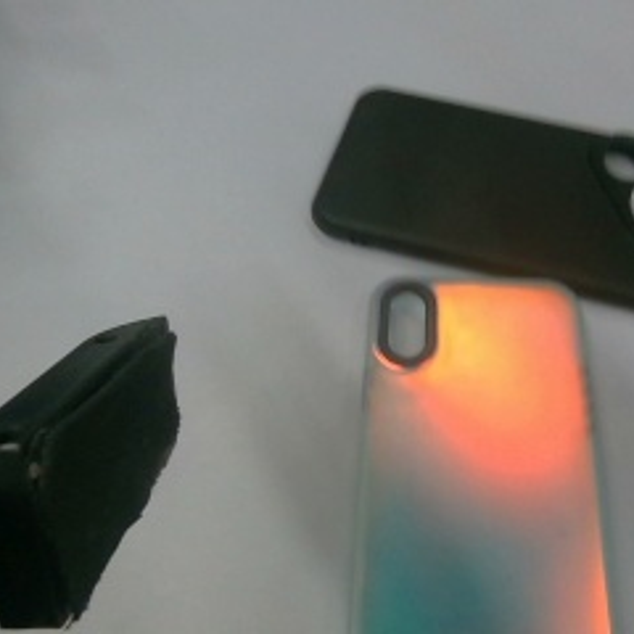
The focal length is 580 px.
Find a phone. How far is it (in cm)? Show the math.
Pixel: (479, 521)
Opposite edges: (365, 457), (593, 457)
Size in the image = 593 - 365 = 228 px
True size ≈ 7.1 cm
Distance = focal length * true size / size in the image = 580 * 7.1 / 228 = 18.1 cm
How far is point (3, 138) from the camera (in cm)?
25.3
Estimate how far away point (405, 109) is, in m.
0.241
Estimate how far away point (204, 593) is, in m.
0.171
